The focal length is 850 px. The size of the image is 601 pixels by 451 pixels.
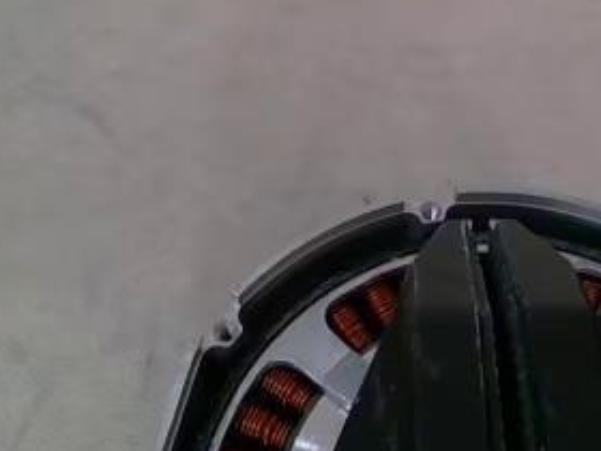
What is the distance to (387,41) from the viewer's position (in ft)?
0.574

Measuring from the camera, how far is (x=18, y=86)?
0.175 m

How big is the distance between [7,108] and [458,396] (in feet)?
0.424

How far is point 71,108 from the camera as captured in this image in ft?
0.563

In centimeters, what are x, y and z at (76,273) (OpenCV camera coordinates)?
(-3.9, 0.8, 15.5)

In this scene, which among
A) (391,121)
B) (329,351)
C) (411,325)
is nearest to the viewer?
(411,325)

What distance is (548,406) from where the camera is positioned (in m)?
0.068

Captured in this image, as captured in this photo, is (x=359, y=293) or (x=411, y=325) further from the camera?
(x=359, y=293)

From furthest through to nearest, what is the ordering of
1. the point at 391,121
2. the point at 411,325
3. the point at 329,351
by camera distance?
the point at 391,121, the point at 329,351, the point at 411,325

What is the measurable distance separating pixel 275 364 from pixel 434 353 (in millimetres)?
37

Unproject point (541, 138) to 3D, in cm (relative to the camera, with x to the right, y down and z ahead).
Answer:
(4.7, -1.7, 16.0)

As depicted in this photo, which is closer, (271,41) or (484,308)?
(484,308)

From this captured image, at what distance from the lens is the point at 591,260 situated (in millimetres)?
105

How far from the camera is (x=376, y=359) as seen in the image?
79 millimetres

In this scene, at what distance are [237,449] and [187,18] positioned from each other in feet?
0.344

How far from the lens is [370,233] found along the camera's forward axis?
0.374 ft

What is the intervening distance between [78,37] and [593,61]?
108mm

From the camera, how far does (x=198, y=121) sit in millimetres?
168

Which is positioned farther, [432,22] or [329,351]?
[432,22]

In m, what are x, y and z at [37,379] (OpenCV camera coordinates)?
(-0.042, 0.025, 0.146)

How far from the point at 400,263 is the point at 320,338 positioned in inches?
0.53

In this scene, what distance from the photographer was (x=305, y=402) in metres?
0.107
